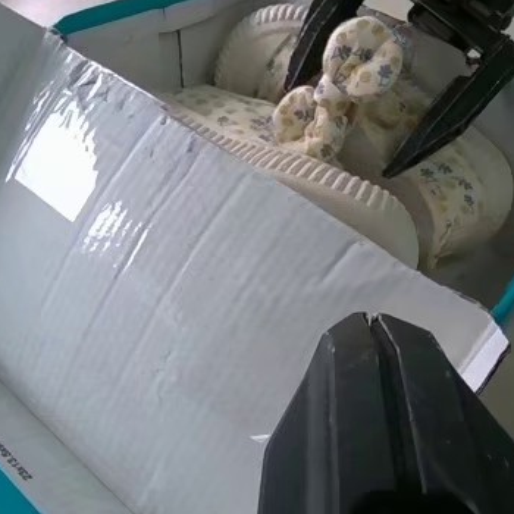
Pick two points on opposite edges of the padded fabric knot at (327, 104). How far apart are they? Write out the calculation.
Physical size: about 6.0 cm
Opposite edges: (294, 148), (388, 26)
Apparent size = sqrt((388 - 294)^2 + (148 - 26)^2) = 154 px
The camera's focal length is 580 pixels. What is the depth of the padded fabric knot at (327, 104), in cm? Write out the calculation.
Distance from the camera = focal length * physical size / apparent size = 580 * 6.0 / 154 = 22.6 cm
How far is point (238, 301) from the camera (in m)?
0.186
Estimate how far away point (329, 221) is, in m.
0.179
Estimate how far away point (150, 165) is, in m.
0.202
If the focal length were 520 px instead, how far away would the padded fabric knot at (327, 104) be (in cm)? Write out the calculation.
Distance from the camera = focal length * physical size / apparent size = 520 * 6.0 / 154 = 20.3 cm
